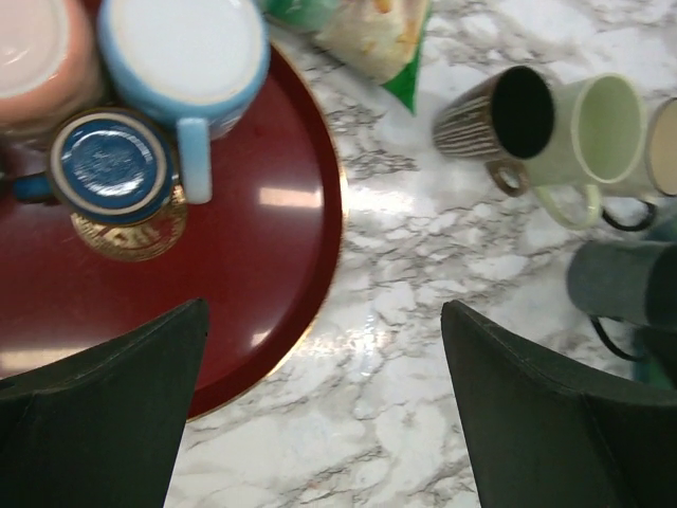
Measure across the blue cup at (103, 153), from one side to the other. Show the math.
Real size ≈ 5.7 cm
Edges: (85, 217), (116, 108)
Size in pixels = sqrt((116 - 85)^2 + (217 - 108)^2) = 113 px
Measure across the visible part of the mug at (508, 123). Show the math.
Real size ≈ 7.5 cm
Edges: (461, 95), (544, 146)
Size in pixels = sqrt((544 - 461)^2 + (146 - 95)^2) = 97 px
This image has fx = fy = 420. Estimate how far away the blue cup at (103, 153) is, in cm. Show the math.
Distance = focal length * real size / size in pixels = 420 * 5.7 / 113 = 21.2 cm
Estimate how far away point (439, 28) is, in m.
0.36
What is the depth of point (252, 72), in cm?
22.1
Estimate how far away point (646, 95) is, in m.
0.48
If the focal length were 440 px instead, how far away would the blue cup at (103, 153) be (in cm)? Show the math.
Distance = focal length * real size / size in pixels = 440 * 5.7 / 113 = 22.2 cm
